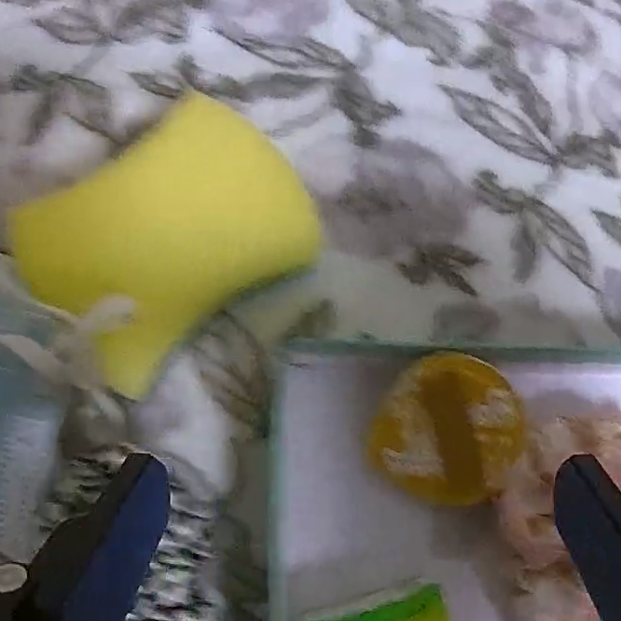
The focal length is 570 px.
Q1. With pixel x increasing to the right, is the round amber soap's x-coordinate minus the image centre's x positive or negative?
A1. positive

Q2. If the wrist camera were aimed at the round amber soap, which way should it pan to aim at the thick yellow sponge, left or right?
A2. left

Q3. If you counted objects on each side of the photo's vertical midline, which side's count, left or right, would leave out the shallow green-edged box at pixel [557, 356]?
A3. left

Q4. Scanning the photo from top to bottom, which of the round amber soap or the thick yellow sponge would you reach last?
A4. the round amber soap

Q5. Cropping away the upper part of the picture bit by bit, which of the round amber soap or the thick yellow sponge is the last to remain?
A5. the round amber soap

